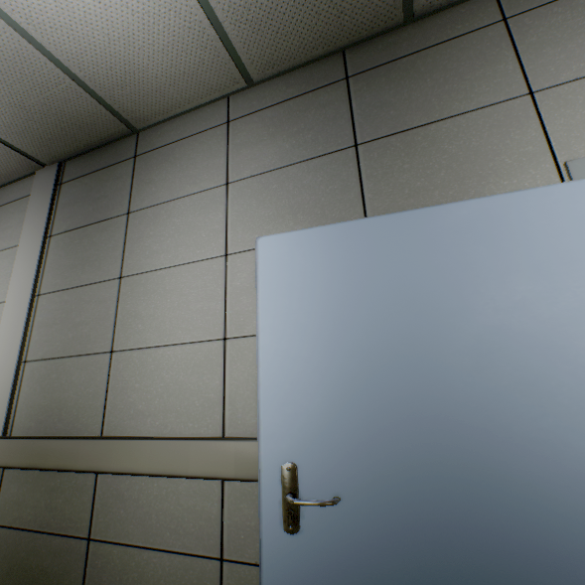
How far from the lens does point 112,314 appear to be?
207cm

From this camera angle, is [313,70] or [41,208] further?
[41,208]

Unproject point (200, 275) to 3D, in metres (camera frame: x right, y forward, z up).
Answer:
(-0.55, 1.89, 0.10)

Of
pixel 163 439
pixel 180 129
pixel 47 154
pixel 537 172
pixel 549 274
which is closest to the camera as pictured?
pixel 549 274

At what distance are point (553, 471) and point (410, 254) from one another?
2.76ft

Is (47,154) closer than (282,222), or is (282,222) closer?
(282,222)

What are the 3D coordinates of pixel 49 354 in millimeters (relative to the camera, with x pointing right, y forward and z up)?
(-1662, 2195, -418)

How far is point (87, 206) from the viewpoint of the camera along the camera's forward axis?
8.08 feet

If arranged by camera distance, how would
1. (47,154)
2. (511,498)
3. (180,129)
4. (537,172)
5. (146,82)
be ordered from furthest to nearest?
1. (47,154)
2. (180,129)
3. (146,82)
4. (537,172)
5. (511,498)

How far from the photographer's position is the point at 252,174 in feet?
6.35

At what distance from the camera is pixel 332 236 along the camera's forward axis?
142 cm

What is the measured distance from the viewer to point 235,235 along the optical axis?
6.11ft

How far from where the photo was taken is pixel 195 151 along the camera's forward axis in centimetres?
217

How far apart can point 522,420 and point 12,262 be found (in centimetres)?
353

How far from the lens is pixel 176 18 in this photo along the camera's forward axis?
66.8 inches

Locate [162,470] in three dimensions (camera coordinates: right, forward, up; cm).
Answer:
(-64, 160, -88)

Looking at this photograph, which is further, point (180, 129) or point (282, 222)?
point (180, 129)

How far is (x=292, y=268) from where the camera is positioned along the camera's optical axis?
143cm

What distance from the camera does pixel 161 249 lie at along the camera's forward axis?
2.06 metres

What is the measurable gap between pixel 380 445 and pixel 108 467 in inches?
57.6

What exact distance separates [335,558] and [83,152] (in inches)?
126

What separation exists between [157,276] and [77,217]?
1.06 metres

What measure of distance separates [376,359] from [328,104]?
4.95 feet
